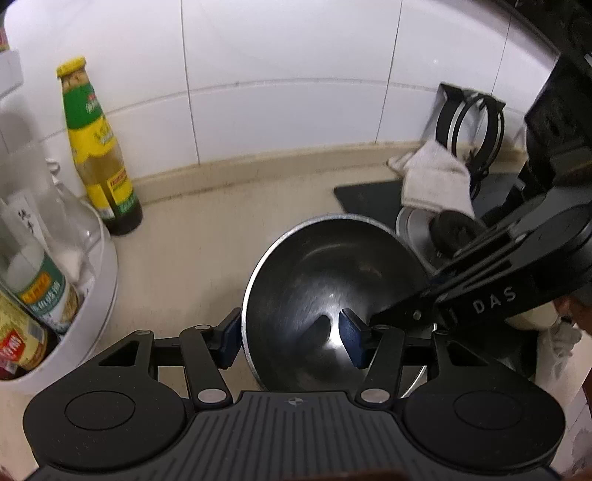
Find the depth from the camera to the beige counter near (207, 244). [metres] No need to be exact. 0.36
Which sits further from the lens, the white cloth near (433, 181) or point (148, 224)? white cloth near (433, 181)
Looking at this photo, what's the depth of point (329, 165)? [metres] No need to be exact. 0.48
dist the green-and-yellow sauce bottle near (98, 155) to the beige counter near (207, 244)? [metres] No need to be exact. 0.19
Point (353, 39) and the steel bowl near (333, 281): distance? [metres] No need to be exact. 0.38
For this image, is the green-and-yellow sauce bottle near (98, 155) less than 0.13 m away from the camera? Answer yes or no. No
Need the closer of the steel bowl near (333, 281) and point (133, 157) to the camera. steel bowl near (333, 281)
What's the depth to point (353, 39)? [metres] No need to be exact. 0.32
